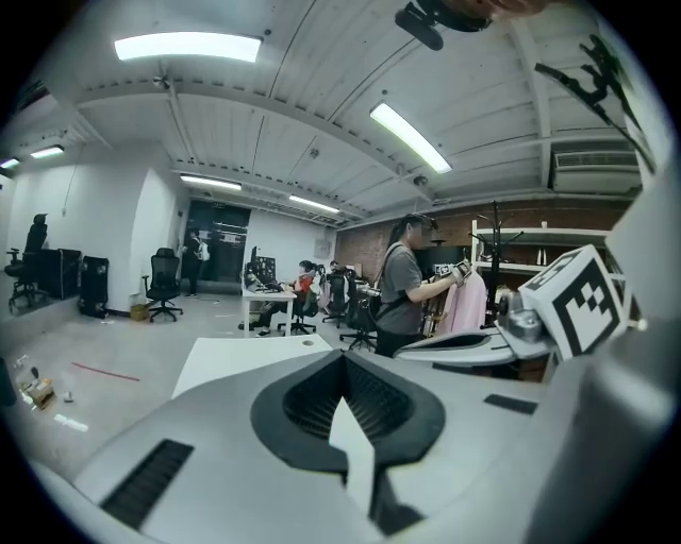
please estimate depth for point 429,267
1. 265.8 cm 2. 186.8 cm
1

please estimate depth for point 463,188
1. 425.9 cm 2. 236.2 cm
2

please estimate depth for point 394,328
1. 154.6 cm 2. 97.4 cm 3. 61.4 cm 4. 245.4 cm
2

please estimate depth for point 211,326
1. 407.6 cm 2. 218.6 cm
2

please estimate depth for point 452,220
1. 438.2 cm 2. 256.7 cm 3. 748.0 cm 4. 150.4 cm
2

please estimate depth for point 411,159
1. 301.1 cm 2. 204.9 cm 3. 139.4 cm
2

